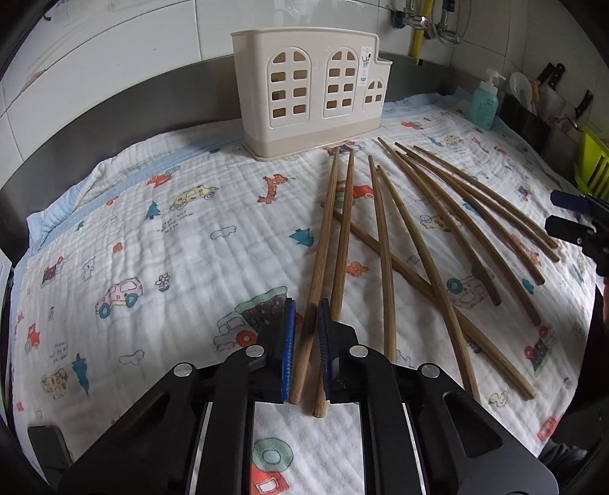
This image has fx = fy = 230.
Between the spot at pixel (477, 174) and the spot at pixel (314, 51), the one more in the foreground is the spot at pixel (314, 51).
Measured from the camera, the farther of the spot at pixel (404, 352) and the spot at pixel (341, 205) is the spot at pixel (341, 205).
The spot at pixel (362, 389) has a depth from the camera of 0.063 m.
